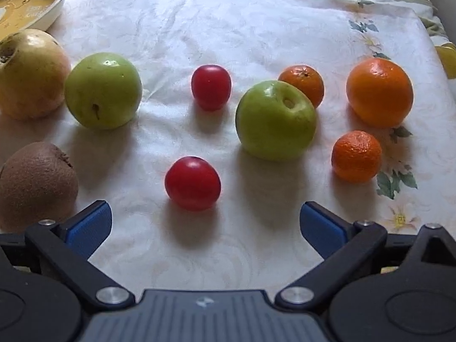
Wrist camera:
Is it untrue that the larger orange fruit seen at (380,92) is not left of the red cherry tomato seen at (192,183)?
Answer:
no
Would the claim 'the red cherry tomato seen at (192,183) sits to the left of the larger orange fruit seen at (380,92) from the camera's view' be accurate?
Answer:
yes
